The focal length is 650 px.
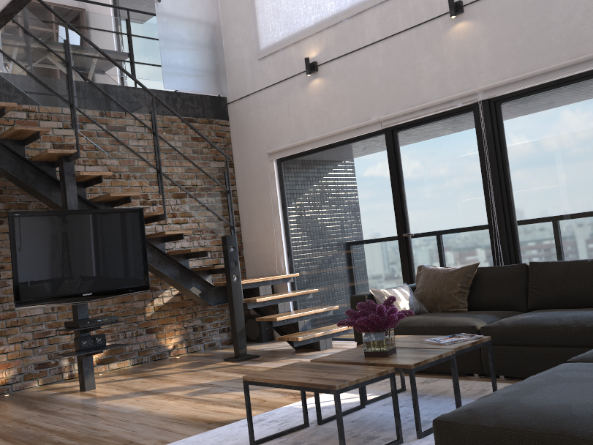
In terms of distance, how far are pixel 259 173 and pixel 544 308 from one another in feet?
12.5

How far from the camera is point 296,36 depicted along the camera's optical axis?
6.98 metres

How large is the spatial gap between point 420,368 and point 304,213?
161 inches

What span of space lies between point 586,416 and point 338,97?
5056mm

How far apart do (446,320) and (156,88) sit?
6.06 metres

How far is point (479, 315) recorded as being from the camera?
4583mm

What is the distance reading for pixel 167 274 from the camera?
21.2 ft

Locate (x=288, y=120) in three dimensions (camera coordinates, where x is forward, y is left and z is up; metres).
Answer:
(7.14, 0.09, 1.12)

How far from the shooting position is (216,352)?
6.94 metres

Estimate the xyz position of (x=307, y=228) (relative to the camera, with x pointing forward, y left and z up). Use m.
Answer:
(7.10, -0.12, -0.07)

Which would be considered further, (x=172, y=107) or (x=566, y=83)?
(x=172, y=107)

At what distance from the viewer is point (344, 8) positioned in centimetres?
649

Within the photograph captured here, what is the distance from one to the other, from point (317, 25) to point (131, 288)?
331cm

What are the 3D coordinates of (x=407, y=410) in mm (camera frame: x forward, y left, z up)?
(3619, -614, -1042)

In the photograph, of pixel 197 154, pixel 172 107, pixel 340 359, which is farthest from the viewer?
pixel 172 107

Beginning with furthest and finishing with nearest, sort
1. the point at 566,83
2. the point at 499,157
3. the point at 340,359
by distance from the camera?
the point at 499,157 > the point at 566,83 > the point at 340,359

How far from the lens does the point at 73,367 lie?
613cm

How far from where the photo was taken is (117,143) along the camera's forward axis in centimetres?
567

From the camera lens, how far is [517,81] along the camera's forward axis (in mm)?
5268

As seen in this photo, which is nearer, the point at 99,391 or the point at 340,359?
the point at 340,359

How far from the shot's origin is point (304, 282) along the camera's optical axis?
7.17 meters

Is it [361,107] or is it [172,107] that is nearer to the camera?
[361,107]

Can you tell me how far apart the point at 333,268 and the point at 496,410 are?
478 centimetres
